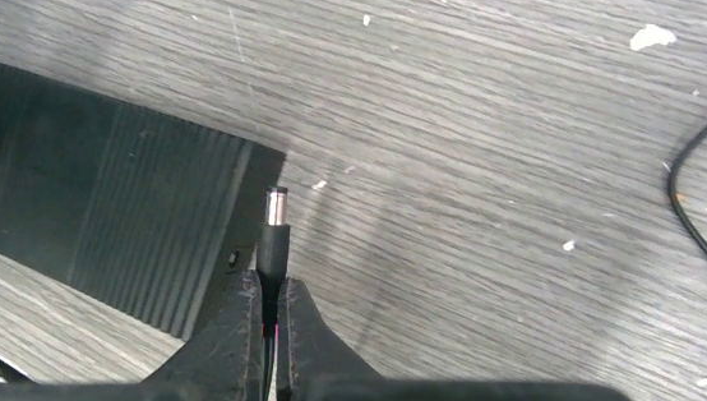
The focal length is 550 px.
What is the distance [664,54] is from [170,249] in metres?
0.154

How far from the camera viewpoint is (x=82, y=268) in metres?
0.171

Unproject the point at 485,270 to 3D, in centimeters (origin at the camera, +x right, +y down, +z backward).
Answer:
(3.9, 2.1, -17.3)

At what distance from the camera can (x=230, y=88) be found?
19.4cm

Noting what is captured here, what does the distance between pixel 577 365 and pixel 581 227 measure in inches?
1.57

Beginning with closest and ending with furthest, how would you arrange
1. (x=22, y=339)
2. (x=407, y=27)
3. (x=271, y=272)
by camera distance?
(x=271, y=272) → (x=407, y=27) → (x=22, y=339)

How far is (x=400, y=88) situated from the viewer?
18.2 centimetres

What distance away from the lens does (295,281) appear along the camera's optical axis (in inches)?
5.41

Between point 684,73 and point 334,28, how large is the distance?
0.103 meters

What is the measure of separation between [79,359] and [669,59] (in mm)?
220

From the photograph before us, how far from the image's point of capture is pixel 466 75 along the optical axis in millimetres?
178

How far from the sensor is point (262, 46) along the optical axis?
0.193 m

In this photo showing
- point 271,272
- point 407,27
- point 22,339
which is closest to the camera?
point 271,272

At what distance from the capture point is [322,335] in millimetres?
100

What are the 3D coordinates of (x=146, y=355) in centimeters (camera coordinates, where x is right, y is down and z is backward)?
(-7.6, 5.7, -19.3)

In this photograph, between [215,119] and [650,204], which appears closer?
[650,204]

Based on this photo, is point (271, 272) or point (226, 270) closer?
point (271, 272)

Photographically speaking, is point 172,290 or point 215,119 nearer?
point 172,290

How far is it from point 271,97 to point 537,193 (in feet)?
0.300

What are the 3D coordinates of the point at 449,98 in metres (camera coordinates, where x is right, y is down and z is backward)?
(0.029, -0.031, -0.179)

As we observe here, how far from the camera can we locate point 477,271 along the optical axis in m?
0.173

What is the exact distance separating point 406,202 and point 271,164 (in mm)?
45

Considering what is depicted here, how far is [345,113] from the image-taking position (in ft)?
0.607
